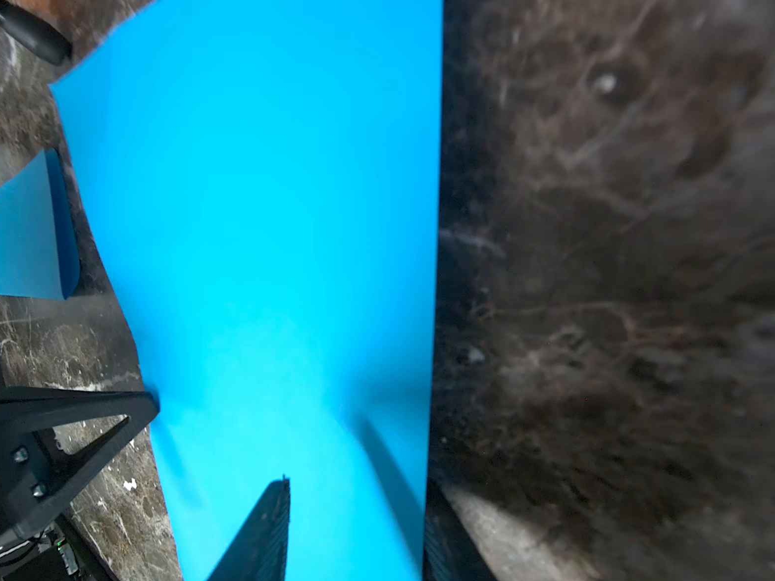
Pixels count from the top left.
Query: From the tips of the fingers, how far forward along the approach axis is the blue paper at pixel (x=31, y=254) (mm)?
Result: 216 mm
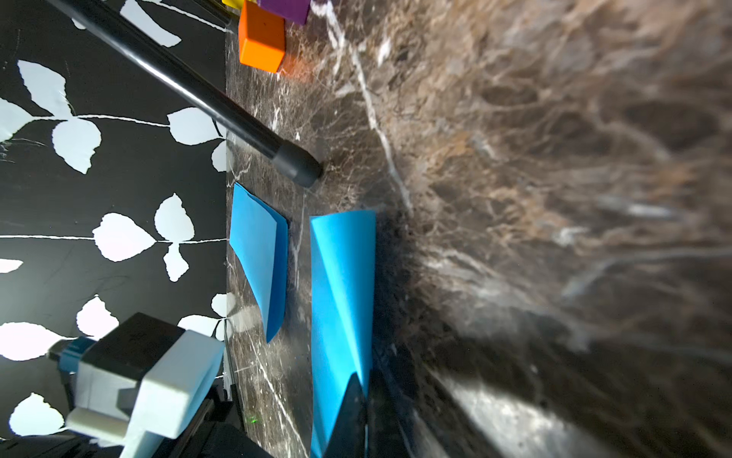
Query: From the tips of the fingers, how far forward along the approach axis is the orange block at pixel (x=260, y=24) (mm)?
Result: 171 mm
